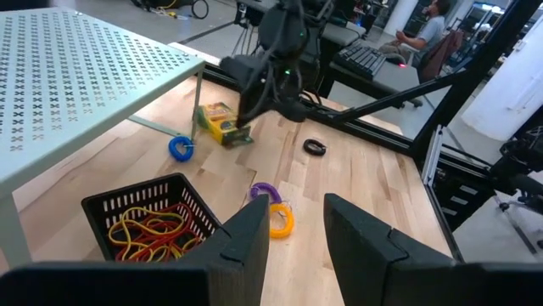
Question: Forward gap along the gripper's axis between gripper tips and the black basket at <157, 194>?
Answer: 21 centimeters.

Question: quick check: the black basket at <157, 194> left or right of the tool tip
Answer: Left.

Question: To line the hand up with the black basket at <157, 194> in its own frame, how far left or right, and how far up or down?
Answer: Left 16 centimeters, down 11 centimeters.

